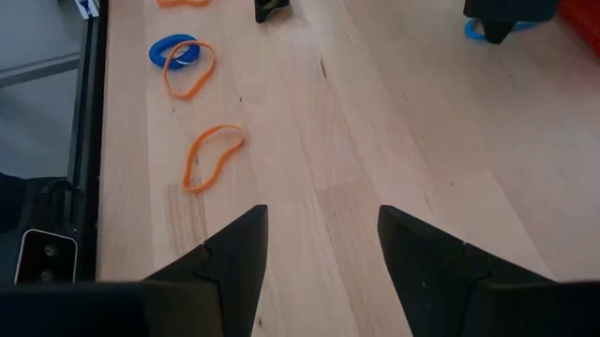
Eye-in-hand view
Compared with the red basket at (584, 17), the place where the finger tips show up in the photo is lower.
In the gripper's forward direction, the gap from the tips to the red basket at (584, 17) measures 22.2 centimeters.
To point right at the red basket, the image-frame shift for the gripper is up.
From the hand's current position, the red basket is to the right.
